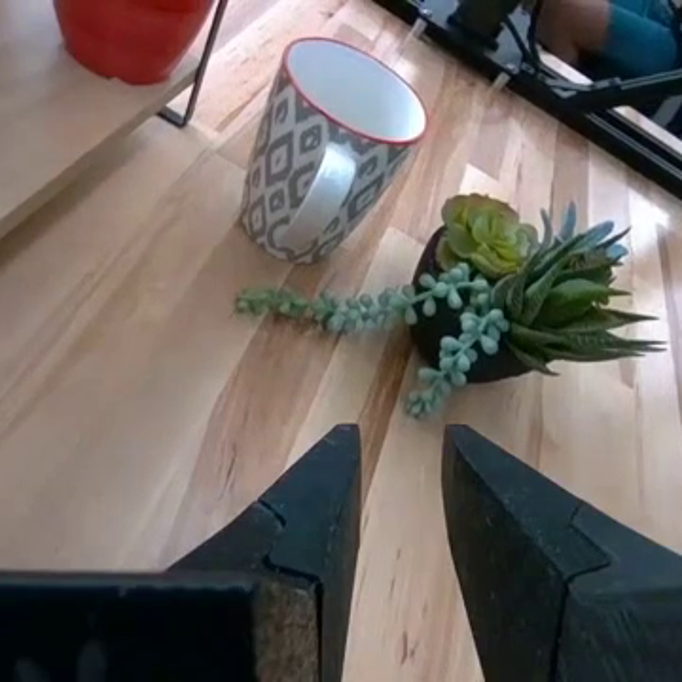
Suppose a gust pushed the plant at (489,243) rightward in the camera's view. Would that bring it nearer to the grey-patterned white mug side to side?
no
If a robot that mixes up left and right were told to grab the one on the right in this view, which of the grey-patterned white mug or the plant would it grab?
the grey-patterned white mug
